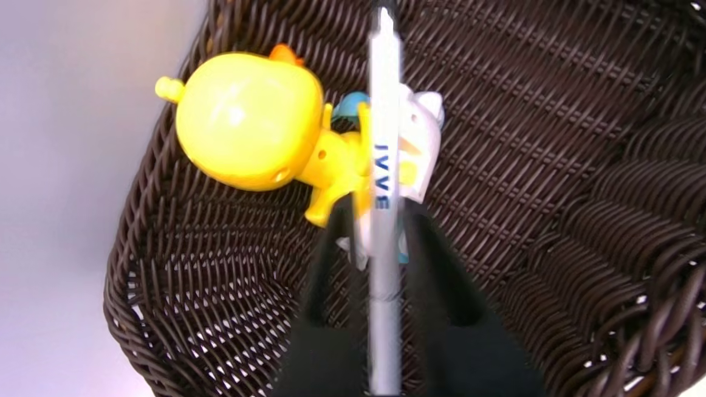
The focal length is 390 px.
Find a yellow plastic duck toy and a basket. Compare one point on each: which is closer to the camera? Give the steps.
Yellow plastic duck toy: at (259, 140), depth ≈ 13.9 cm
Basket: at (582, 199), depth ≈ 18.3 cm
Compare the depths: 13.9 < 18.3
Closer: yellow plastic duck toy
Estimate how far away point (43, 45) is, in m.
0.13
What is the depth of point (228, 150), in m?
0.14
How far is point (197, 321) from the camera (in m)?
0.22
